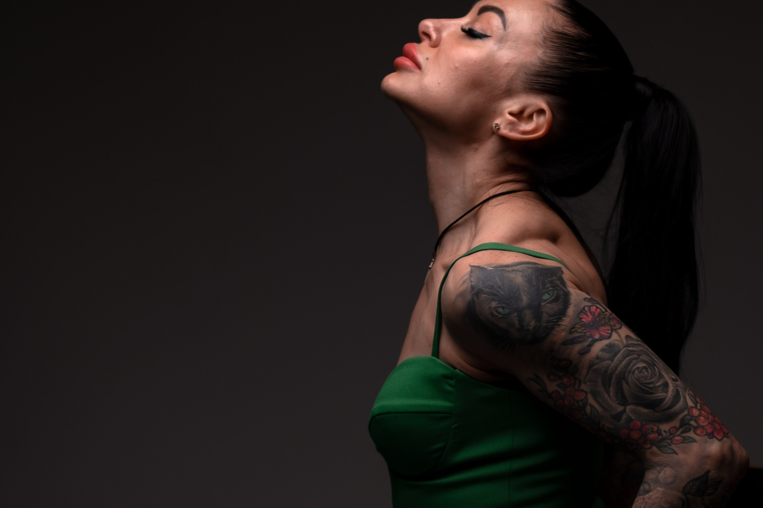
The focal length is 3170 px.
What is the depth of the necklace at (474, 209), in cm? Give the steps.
Edges: (428, 266), (529, 187)
Actual size ≈ 13.5 cm
Size in the image = sqrt((529 - 428)^2 + (266 - 187)^2) = 128 px
Distance from the camera = focal length * actual size / size in the image = 3170 * 13.5 / 128 = 334.3 cm
